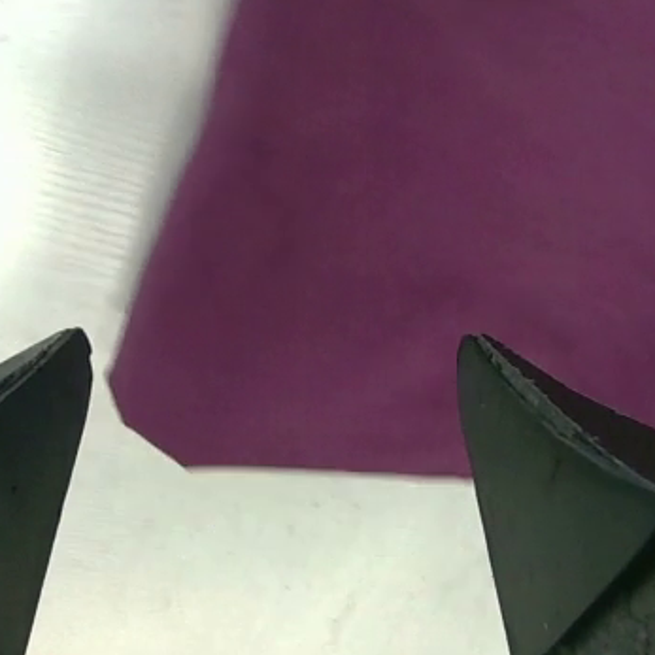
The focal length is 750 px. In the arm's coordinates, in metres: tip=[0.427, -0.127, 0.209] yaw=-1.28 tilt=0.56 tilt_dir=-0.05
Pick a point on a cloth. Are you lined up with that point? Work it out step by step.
Cloth: pixel (559, 93)
Spot straight below the gripper: (219, 179)
Error right in the image: about 0.137 m
Error up in the image: about 0.027 m
Image right, in the arm's axes = (cos(yaw), sin(yaw)) = (cos(-1.28), sin(-1.28)) = (0.287, -0.958)
Image up, in the arm's axes = (-sin(yaw), cos(yaw)) = (0.958, 0.287)
Move = error right * image right + error up * image up = 0.137 * (0.287, -0.958) + 0.027 * (0.958, 0.287) = (0.065, -0.123) m
New position = tip + move = (0.427, -0.127) + (0.065, -0.123) = (0.492, -0.250) m
Distance to move = sqrt(0.065^2 + (-0.123)^2) = 0.139 m
Lined up (within 0.02 m)? 0.139 >= 0.02, so no
